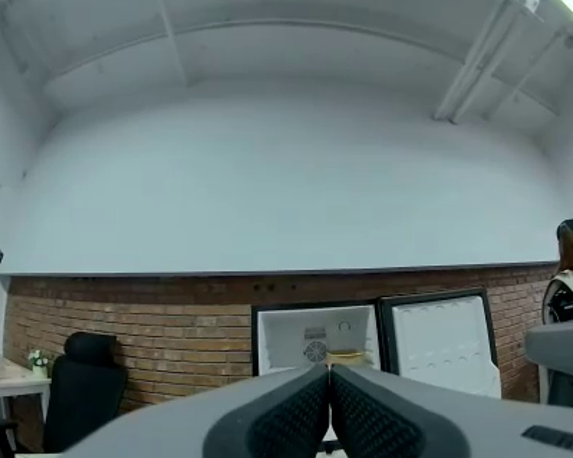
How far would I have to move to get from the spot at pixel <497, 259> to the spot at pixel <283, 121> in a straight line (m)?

About 1.751 m, straight-line.

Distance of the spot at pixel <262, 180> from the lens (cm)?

About 127.1 cm.

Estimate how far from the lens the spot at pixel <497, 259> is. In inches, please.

It's about 39.2 in away.

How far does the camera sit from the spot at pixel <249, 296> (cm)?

About 111.6 cm.

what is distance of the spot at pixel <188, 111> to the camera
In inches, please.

Roughly 63.1 in.

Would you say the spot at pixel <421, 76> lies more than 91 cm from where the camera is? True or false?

True.

